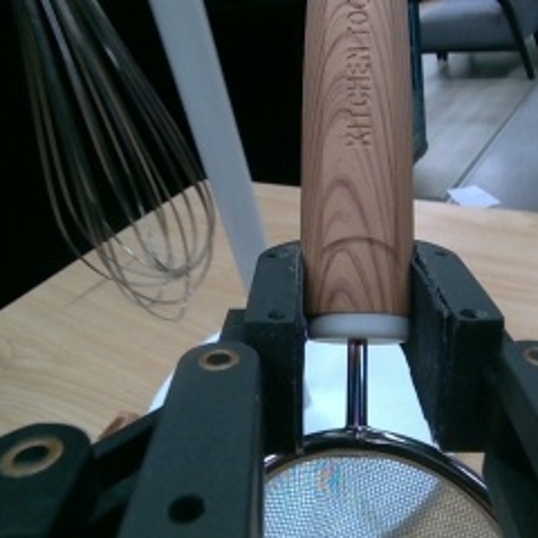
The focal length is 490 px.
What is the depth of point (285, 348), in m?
0.079
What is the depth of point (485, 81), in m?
2.997
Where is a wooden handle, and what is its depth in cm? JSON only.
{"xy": [357, 95], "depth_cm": 10.2}
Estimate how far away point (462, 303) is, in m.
0.081
